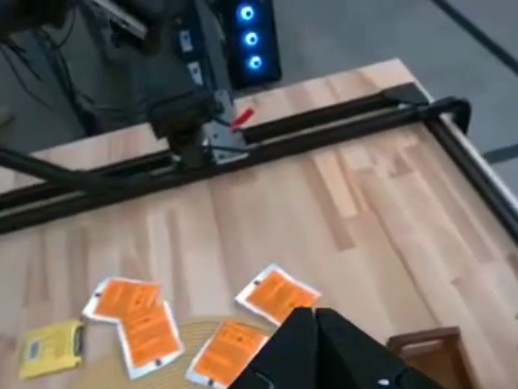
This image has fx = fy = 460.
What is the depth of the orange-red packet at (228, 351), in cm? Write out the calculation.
Real size ≈ 8.1 cm
Endpoints: (203, 384), (248, 327)
Apparent size = √((248 − 203)² + (384 − 327)²) = 73 px
Depth = focal length × real size / apparent size = 460 × 8.1 / 73 = 51.0 cm
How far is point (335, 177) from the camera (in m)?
0.679
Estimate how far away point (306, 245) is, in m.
0.608
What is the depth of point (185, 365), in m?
0.522
